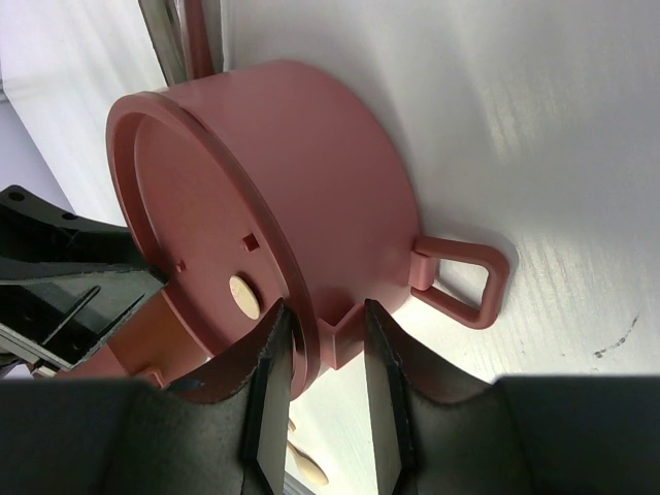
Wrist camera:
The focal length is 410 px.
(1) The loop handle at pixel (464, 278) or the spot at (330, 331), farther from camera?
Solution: The loop handle at pixel (464, 278).
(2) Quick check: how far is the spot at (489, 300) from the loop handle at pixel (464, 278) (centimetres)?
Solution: Approximately 1.5 cm.
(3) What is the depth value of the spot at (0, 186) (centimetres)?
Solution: Approximately 78.1 cm.
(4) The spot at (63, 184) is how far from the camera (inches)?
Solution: Approximately 30.4 in.
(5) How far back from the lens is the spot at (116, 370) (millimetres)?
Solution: Approximately 438 mm.
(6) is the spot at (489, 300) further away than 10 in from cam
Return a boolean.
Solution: False
